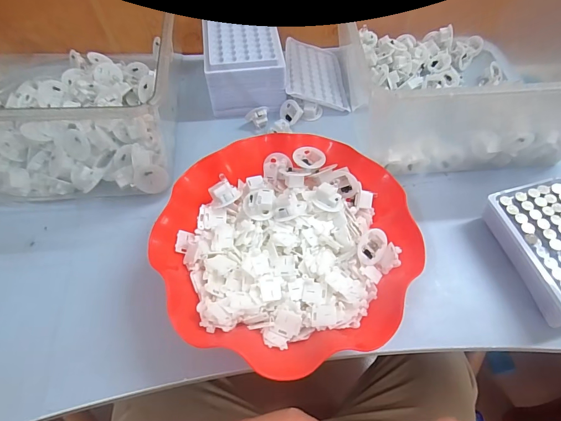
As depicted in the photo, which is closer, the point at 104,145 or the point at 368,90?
the point at 104,145

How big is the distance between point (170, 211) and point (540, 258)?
1.124ft

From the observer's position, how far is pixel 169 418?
43.4 centimetres

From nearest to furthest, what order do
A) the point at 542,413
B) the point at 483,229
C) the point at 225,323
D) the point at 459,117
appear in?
the point at 225,323 → the point at 483,229 → the point at 459,117 → the point at 542,413

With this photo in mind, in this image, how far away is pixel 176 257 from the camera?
316mm

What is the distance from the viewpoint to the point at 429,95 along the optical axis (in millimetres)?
464

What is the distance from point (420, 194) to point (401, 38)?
0.272 metres

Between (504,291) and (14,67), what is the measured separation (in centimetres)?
67.2

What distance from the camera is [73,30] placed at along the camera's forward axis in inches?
20.95

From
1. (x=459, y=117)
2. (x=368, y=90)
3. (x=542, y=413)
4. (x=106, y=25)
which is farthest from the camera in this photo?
(x=542, y=413)

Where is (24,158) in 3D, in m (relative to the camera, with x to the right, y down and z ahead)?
(-0.277, -0.057, 0.410)

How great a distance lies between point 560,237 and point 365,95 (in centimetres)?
28.8

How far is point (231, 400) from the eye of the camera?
18.46 inches

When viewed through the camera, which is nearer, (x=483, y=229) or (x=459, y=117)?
(x=483, y=229)

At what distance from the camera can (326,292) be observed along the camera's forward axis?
0.302 metres

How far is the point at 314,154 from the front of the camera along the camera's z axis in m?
0.365

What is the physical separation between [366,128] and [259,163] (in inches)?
6.83

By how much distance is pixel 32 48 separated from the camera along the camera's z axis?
0.545m

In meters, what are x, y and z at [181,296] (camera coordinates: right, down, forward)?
(-0.075, 0.066, 0.279)

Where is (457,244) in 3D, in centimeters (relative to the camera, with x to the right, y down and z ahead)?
(19.2, 3.6, 37.0)

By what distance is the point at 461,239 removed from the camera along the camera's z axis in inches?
14.63

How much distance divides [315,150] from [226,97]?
163 millimetres

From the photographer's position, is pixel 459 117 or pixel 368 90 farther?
pixel 368 90
